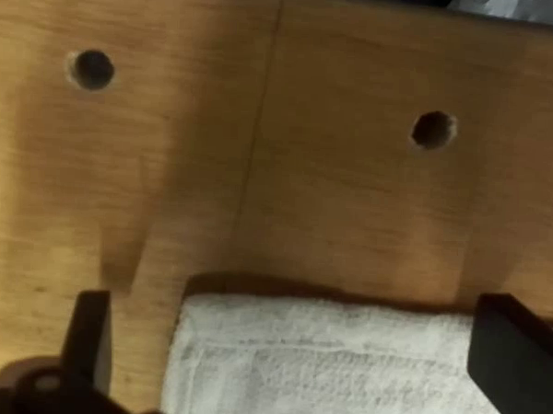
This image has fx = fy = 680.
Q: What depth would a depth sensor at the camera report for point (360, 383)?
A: 0.19m.
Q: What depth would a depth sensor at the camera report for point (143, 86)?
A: 0.15m.
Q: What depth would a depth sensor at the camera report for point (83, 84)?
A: 0.15m.
